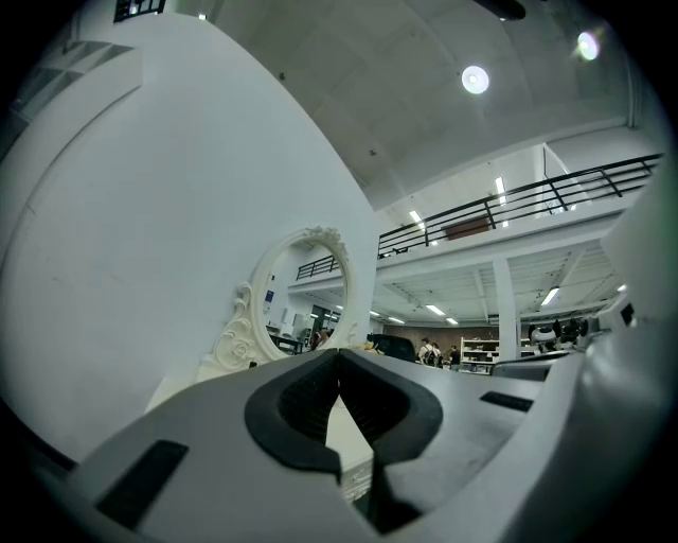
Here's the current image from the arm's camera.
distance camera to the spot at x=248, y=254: 57.5 centimetres
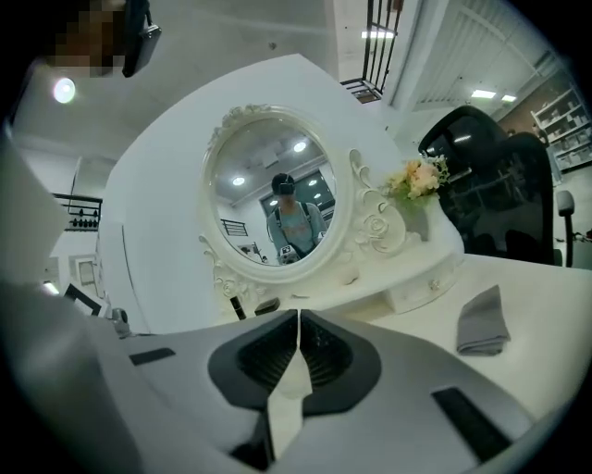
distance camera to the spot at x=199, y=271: 45.7 centimetres
